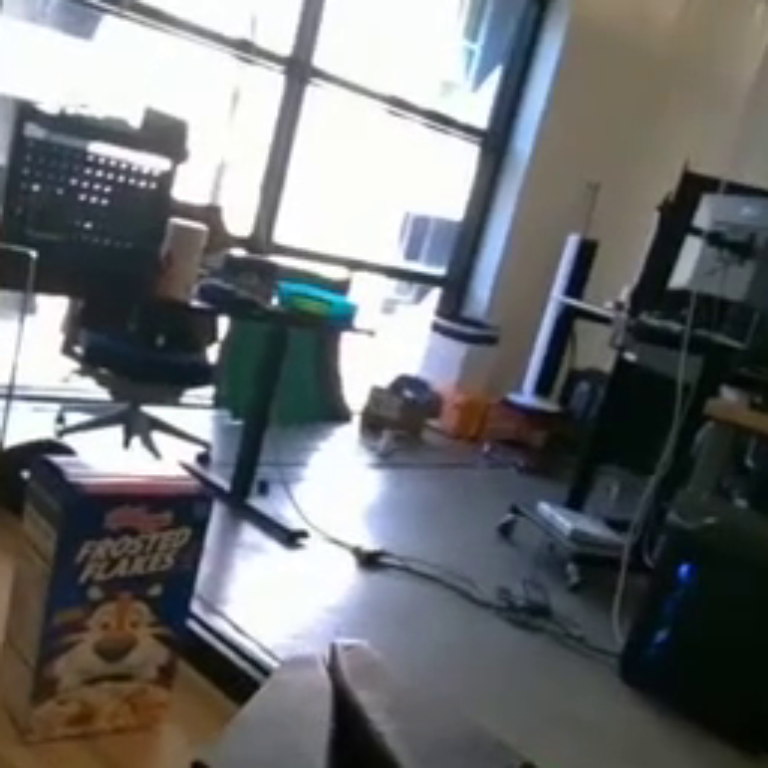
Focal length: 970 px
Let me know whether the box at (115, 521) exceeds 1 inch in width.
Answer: Yes
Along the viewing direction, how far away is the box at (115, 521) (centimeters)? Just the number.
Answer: 40.8
